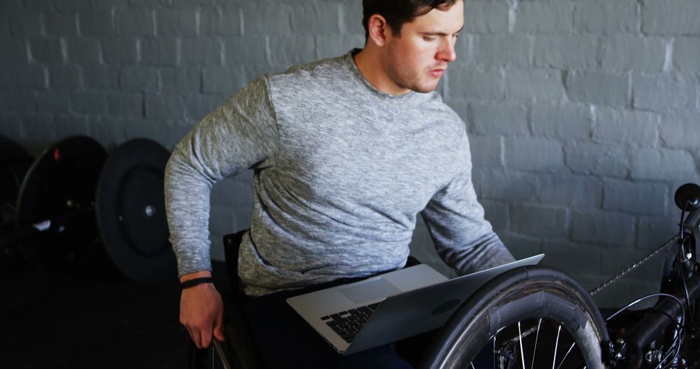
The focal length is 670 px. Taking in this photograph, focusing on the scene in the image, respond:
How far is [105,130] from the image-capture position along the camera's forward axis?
3.00 meters

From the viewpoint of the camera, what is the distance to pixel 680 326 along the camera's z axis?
134cm

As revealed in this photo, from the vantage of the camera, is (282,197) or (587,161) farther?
(587,161)

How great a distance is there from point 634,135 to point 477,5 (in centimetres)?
64

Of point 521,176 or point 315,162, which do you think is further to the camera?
point 521,176

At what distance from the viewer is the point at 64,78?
9.92ft

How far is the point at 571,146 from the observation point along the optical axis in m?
2.15

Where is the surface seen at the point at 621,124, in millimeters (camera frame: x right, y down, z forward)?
(840, -187, 2062)

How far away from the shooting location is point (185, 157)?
53.4 inches

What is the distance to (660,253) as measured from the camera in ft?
7.09

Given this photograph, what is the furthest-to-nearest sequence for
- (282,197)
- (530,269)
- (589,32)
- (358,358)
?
(589,32) → (282,197) → (358,358) → (530,269)

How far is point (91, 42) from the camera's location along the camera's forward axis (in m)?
2.92

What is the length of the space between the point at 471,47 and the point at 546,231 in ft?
2.20

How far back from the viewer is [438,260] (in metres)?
2.52

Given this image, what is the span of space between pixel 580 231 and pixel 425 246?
57cm

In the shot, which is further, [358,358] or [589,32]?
[589,32]

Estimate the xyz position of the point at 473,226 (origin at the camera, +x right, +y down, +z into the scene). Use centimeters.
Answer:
(28, 10, 155)

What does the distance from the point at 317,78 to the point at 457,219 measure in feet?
1.52

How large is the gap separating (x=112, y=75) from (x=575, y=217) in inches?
78.9

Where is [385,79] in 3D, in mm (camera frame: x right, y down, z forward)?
(72, -214, 1366)

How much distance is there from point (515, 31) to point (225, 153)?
120 cm

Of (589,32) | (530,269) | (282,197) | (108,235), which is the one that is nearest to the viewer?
(530,269)

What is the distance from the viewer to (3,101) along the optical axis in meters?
3.19
